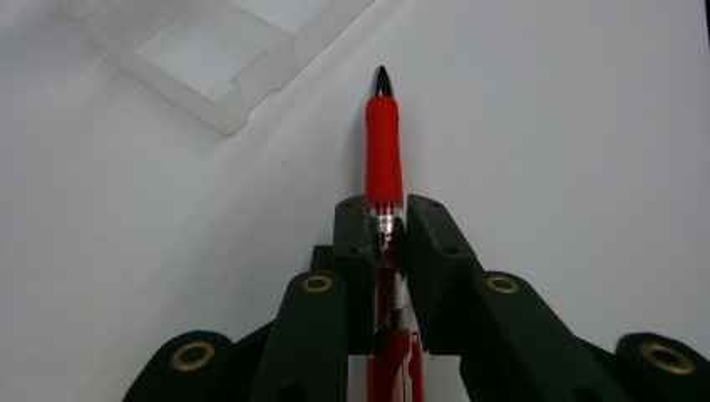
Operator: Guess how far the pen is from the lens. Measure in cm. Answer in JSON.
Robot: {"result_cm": 9.9}
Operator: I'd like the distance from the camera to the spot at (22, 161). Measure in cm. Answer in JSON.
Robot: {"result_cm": 14.0}
